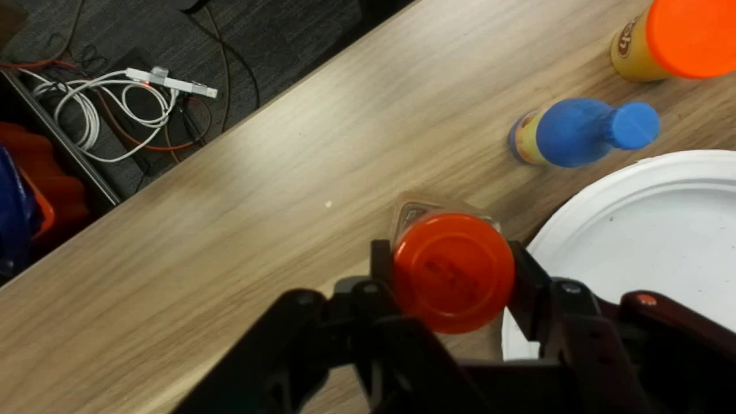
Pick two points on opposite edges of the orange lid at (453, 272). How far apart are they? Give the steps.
Actual span: about 4.2 cm
Edges: (453, 213), (453, 333)
Span in the image = 333 - 213 = 120 px
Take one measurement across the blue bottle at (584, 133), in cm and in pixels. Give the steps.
Actual span: about 3.0 cm
Edges: (574, 98), (593, 162)
Span in the image = sqrt((593 - 574)^2 + (162 - 98)^2) = 67 px
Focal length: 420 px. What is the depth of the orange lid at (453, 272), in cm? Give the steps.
Distance from the camera = focal length * actual span / span in the image = 420 * 4.2 / 120 = 14.7 cm
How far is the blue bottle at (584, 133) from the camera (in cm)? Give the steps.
Distance from the camera = focal length * actual span / span in the image = 420 * 3.0 / 67 = 18.8 cm
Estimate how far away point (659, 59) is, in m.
0.202
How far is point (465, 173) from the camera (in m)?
0.264
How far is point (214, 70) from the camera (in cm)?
132.3
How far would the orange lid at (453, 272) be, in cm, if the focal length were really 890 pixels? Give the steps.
Distance from the camera = focal length * actual span / span in the image = 890 * 4.2 / 120 = 31.1 cm
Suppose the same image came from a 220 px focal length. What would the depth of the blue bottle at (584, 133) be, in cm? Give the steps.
Distance from the camera = focal length * actual span / span in the image = 220 * 3.0 / 67 = 9.9 cm
